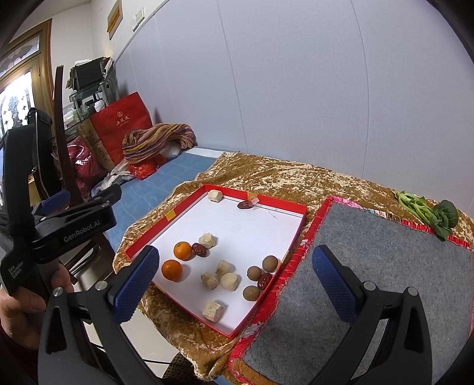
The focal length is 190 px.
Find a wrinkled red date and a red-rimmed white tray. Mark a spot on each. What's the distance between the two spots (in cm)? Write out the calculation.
Wrinkled red date: at (264, 280), depth ≈ 23.5 cm
Red-rimmed white tray: at (259, 232), depth ≈ 33.4 cm
Difference in the image plane ≈ 5.0 cm
Depth difference = 33.4 − 23.5 = 9.9 cm
Straight-line distance = √(difference in the image plane² + depth difference²) = √(5.0² + 9.9²) = 11.1 cm
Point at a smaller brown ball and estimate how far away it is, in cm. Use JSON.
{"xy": [251, 293], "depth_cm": 22.1}
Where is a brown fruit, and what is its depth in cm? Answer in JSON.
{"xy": [200, 250], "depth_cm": 30.0}
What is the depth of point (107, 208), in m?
0.123
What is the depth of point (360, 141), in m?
0.354
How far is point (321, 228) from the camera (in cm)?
29.9
